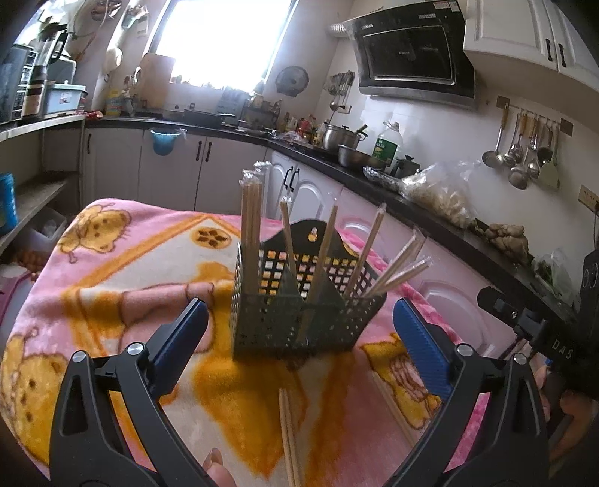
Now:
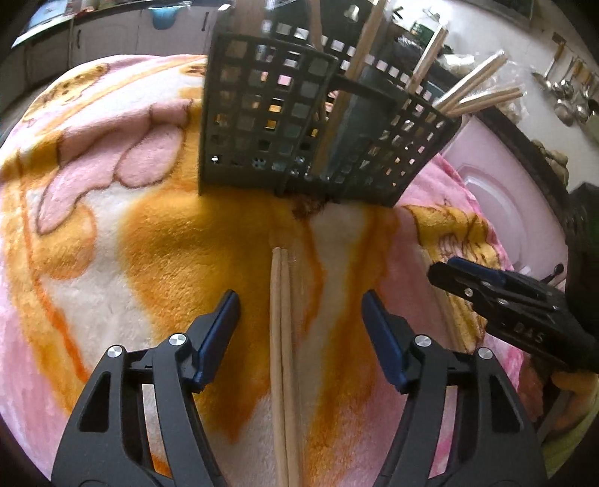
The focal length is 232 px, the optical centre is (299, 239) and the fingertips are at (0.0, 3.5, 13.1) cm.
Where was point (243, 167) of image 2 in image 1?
[257, 345]
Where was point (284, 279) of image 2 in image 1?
[286, 404]
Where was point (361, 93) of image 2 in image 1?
[318, 307]
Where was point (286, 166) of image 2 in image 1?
[281, 343]
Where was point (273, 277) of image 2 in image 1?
[280, 403]
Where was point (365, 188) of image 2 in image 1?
[331, 344]
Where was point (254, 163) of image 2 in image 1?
[263, 343]
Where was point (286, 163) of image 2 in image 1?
[281, 342]
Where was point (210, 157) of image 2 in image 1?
[239, 342]
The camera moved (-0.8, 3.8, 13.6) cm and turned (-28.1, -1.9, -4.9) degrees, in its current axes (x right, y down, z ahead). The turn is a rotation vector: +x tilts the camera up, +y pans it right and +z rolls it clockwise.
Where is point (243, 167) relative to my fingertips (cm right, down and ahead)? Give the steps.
Same point in image 1: (257, 345)
Lens distortion: too large to triangulate
Estimated depth ≈ 14.4 cm
Right of the camera ≈ -3.7 cm
Down from the camera ≈ -4.7 cm
From the fingertips = (right, down, depth) − fingertips = (-3.7, -4.7, 14.4) − (0.0, 3.5, 13.1) = (-3.7, -8.2, 1.3) cm
Would closing now pinch that exact spot? no
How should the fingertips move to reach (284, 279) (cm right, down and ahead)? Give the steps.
Same point in image 1: (286, 404)
Lens distortion: too large to triangulate
Estimated depth ≈ 12.9 cm
Right of the camera = (x − centre x) × depth / focal length = (284 − 299) × 12.9 / 232 = -0.8 cm
Down from the camera = (y − centre y) × depth / focal length = (279 − 239) × 12.9 / 232 = 2.2 cm
From the fingertips = (right, down, depth) − fingertips = (-0.8, 2.2, 12.9) − (0.0, 3.5, 13.1) = (-0.8, -1.3, -0.2) cm
Would closing now pinch that exact spot? maybe
